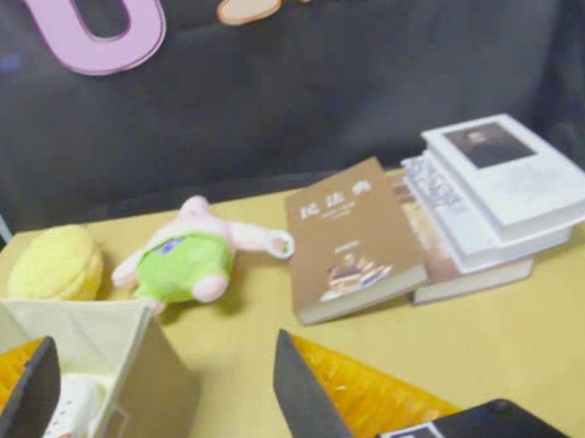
Estimate the real-world distance between pixel (378, 7) and pixel (302, 78). In cm, please. Answer in JSON.
=> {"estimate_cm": 22.7}
Farther one, the box at (132, 428) or pixel (459, 284)? Answer in JSON.
=> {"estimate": "pixel (459, 284)"}
What is the distance between the camera and pixel (352, 97) in cm? Answer in JSON.
=> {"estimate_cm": 82.7}
